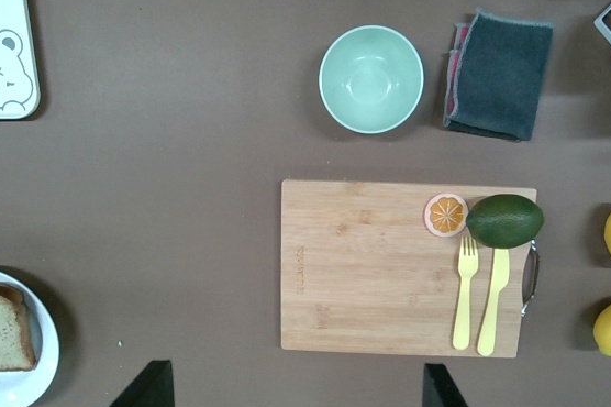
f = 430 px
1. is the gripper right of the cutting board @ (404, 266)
No
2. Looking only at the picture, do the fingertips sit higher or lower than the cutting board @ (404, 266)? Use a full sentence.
The fingertips are lower in the picture.
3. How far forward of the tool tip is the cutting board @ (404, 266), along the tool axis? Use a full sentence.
Measured along the approach axis, the fingertips are short of the cutting board @ (404, 266) by 39.7 cm.
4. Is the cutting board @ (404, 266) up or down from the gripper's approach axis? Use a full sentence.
In the gripper frame, pointing straight at the cutting board @ (404, 266) requires the gripper to move down.
